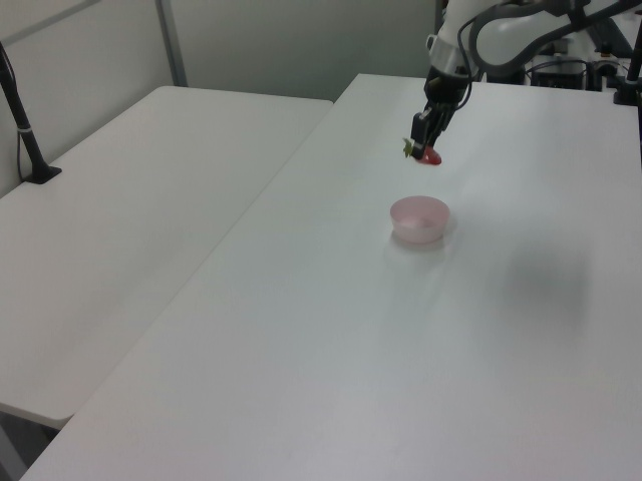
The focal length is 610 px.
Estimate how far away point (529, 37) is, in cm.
89.2
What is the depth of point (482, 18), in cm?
92.8
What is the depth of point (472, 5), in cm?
98.8
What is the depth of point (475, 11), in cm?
99.2
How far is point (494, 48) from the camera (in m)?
0.91
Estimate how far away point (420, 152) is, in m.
1.17
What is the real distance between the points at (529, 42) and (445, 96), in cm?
21.3
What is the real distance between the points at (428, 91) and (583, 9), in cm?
30.8
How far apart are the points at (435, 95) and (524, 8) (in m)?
0.24
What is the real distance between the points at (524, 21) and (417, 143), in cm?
32.5
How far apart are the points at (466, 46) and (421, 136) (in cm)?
17.7
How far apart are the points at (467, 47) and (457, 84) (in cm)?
7.0
